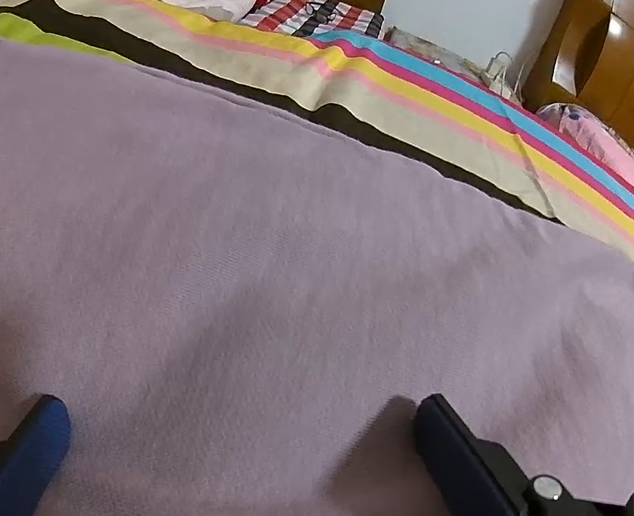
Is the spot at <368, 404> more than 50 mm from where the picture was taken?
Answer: yes
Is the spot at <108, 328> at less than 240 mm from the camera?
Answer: yes
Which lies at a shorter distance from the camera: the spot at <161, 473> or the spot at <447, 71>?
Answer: spot at <161, 473>
